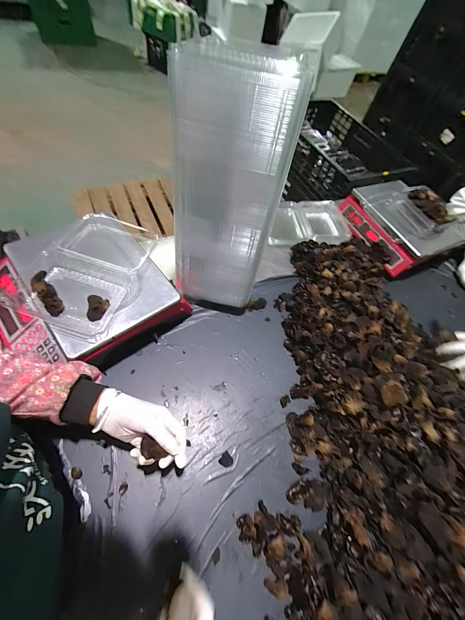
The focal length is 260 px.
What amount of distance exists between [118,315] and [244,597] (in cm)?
48.6

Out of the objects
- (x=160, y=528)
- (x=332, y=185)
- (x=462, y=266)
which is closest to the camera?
(x=160, y=528)

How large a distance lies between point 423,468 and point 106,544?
501 mm

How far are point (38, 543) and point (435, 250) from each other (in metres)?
0.97

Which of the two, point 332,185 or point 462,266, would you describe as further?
point 332,185

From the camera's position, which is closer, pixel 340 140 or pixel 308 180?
pixel 308 180

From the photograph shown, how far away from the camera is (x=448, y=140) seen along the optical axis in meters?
1.42

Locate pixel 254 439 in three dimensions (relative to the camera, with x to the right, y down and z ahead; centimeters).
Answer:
(4.3, 25.0, 50.0)

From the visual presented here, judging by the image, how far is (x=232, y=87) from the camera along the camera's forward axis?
0.32 m

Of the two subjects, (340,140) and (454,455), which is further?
(340,140)

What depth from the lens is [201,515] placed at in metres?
0.43

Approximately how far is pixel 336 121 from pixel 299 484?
140.5 cm

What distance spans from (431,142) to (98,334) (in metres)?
1.96

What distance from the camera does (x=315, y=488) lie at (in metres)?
0.46

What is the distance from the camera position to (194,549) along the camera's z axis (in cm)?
40.4

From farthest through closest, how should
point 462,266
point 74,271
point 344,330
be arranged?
1. point 462,266
2. point 344,330
3. point 74,271

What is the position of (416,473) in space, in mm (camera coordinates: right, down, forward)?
(291, 260, 412)

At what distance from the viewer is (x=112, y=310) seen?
1.577 feet

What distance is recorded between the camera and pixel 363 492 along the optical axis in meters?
0.43

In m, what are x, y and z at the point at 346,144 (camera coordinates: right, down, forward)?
(0.546, -0.795, 1.249)

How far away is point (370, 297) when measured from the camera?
0.62 metres

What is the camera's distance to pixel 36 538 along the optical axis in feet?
0.84

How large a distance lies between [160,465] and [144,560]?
156 millimetres
